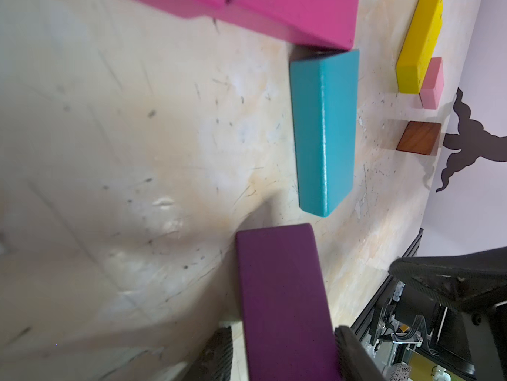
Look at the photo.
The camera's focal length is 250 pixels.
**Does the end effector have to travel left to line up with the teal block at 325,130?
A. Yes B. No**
B

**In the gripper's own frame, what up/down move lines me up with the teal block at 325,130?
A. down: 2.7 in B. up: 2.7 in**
B

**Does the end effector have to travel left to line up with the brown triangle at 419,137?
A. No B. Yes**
A

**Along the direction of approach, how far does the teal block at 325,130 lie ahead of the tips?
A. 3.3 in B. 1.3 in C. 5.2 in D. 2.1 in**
B

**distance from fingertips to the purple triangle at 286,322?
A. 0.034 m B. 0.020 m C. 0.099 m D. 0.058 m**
B

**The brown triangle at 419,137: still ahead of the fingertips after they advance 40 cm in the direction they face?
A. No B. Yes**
A

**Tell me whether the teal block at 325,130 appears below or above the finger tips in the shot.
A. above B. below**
A

